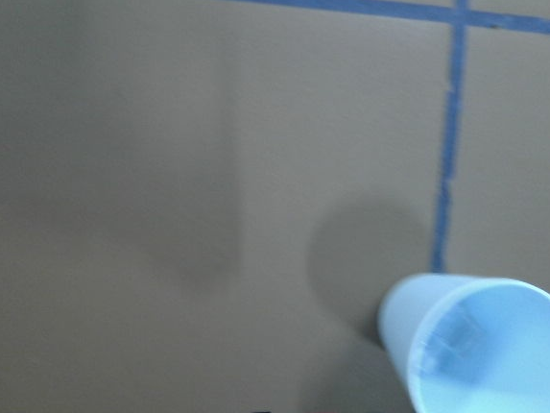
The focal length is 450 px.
Operator: Please tell me the depth of the point at (x=206, y=109) as seen from the camera.
Robot: 26.8 centimeters
Operator: how far the point at (x=476, y=349) from the point at (x=0, y=121)
Robot: 30.6 centimeters
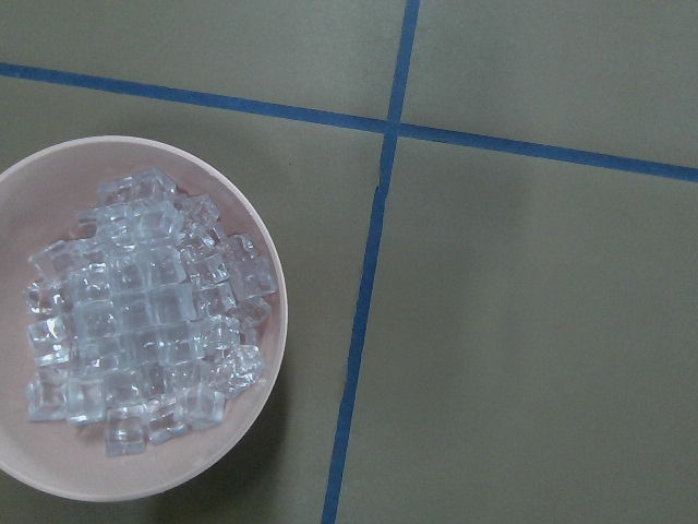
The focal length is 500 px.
Operator: Please tell me the depth of the point at (x=469, y=368) as seen from the camera.
Robot: 37.1 centimeters
Operator: how far the point at (x=456, y=43) from the point at (x=331, y=61)
Robot: 9.6 centimeters
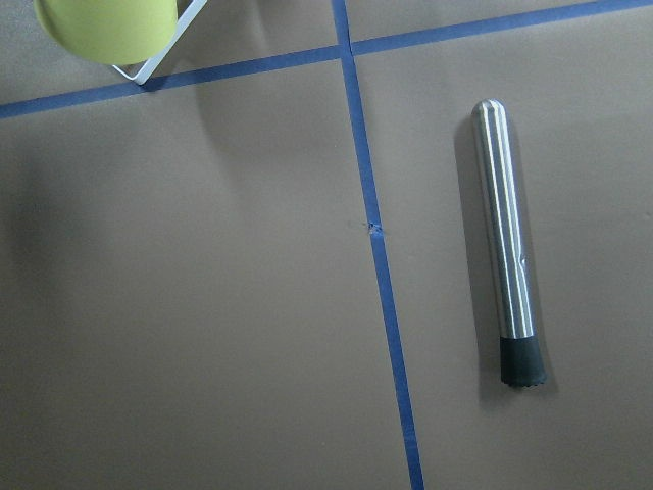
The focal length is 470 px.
Operator: Please tell me the depth of the point at (x=612, y=290) as seen from the camera.
Robot: 36.3 centimeters
Operator: how far the point at (x=612, y=290) from the point at (x=611, y=357)
Robot: 5.3 centimeters
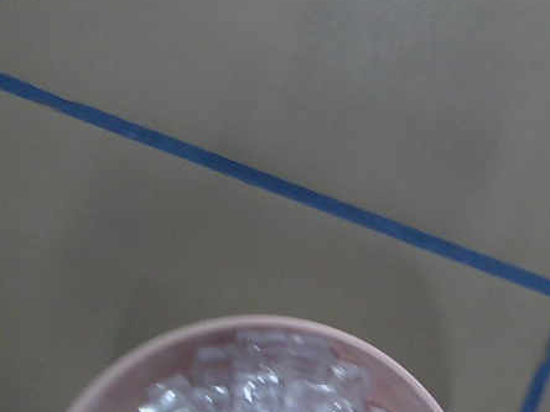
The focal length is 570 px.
Operator: Please tell me the depth of the point at (x=76, y=25) as seen from the camera.
Robot: 36.1 centimeters
Operator: how far the point at (x=393, y=215) from the point at (x=335, y=371)
Robot: 10.7 centimeters
